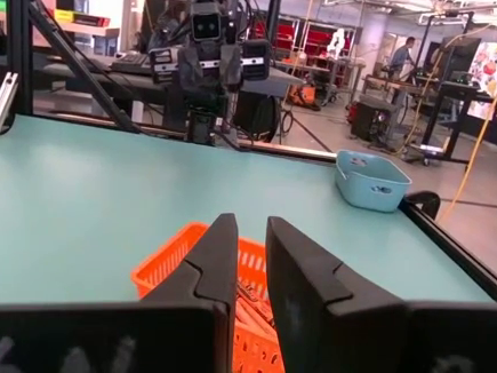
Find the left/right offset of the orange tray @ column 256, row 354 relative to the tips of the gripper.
Right: 19 millimetres.
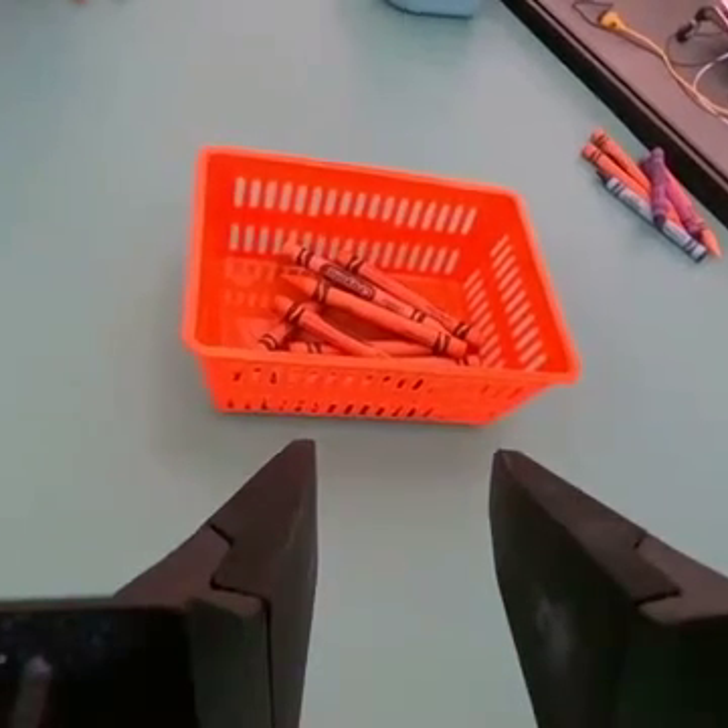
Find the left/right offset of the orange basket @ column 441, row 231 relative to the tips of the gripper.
Right: 35 millimetres.
